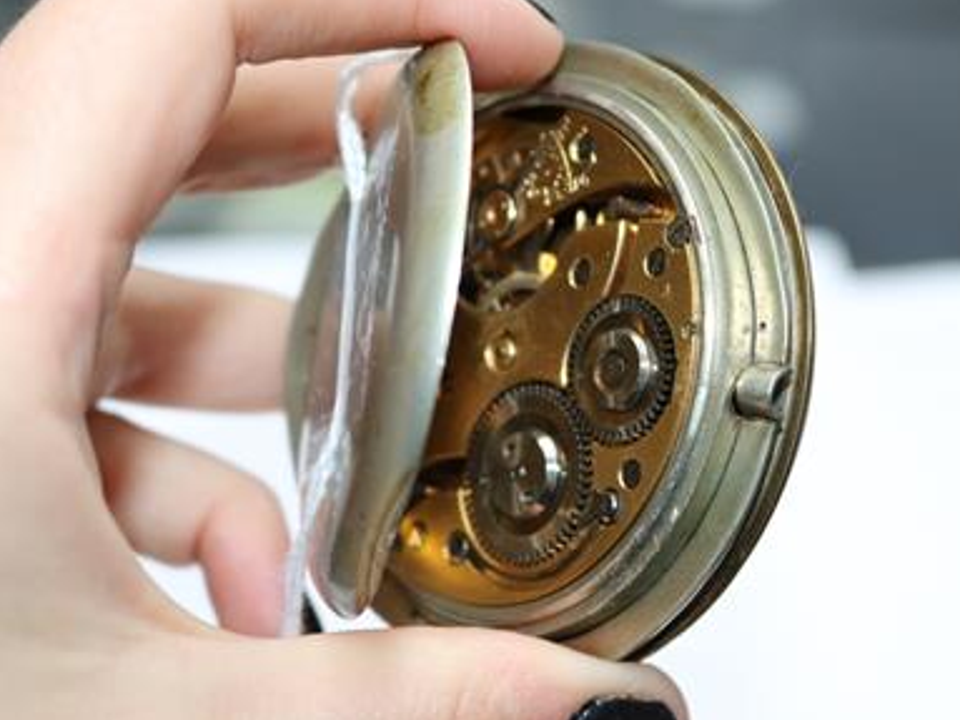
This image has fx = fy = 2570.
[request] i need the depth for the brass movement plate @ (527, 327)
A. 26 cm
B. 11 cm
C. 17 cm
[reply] A
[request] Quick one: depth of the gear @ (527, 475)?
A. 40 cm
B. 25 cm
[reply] B
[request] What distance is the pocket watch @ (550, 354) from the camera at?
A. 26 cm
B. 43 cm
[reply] A
